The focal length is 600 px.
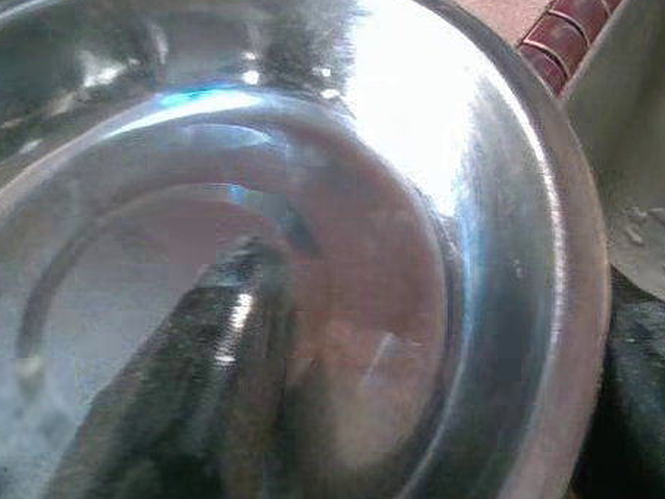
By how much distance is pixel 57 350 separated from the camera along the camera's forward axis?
0.410 feet

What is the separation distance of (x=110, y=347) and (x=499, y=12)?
0.154 metres

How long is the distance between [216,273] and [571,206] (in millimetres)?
53

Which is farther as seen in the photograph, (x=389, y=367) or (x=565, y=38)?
(x=565, y=38)

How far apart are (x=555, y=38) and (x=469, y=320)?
11.7 cm

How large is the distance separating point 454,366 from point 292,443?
30 mm

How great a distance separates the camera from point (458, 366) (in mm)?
97

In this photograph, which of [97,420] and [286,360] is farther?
[286,360]

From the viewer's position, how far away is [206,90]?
0.156 m

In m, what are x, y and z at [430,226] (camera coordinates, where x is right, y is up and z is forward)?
(0.020, 0.005, 0.119)

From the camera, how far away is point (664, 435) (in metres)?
0.060

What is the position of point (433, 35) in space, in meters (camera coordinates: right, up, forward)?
(0.021, 0.044, 0.119)

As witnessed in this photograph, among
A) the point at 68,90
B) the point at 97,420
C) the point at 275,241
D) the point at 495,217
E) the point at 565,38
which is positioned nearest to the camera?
the point at 97,420

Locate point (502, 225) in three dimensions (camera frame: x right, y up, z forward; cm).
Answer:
(2.9, 0.4, 9.9)

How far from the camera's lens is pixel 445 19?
0.381ft

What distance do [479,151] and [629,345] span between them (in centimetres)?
5.1

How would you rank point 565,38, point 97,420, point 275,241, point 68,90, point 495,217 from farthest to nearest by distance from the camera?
point 565,38 > point 68,90 > point 275,241 > point 495,217 > point 97,420

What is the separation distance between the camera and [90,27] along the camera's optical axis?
14.8 centimetres

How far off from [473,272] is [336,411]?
0.113ft

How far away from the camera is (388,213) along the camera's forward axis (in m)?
0.125

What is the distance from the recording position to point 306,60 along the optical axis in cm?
14.3

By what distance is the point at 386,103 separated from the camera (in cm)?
13.2

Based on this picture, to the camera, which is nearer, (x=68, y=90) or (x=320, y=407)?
(x=320, y=407)
